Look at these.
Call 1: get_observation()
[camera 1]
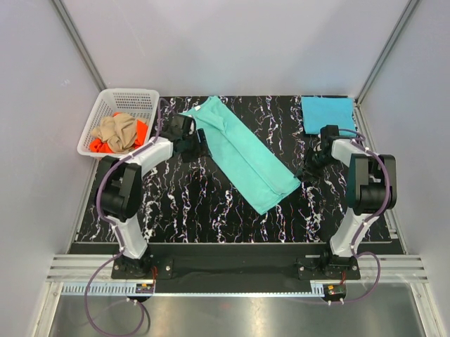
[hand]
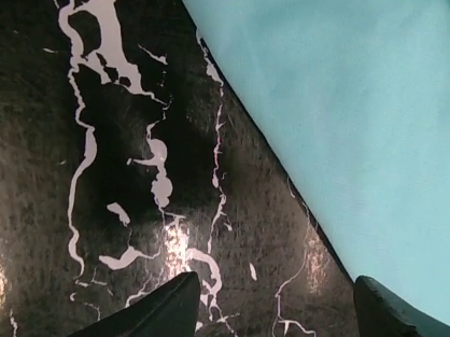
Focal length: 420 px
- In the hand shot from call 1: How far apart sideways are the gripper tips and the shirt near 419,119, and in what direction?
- 2.6 in to the right
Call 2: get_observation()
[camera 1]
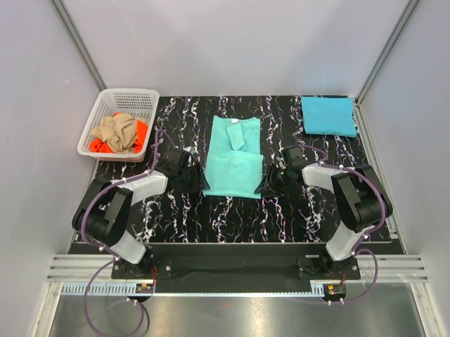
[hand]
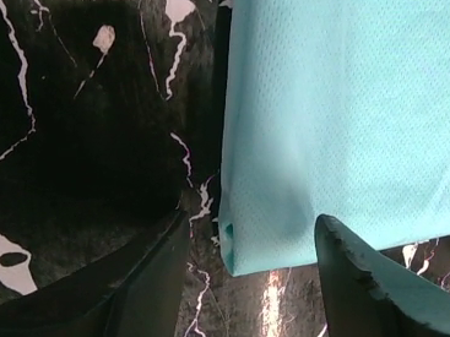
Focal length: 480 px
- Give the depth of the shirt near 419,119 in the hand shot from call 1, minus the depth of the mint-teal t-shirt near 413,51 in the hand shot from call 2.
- 1.8 in
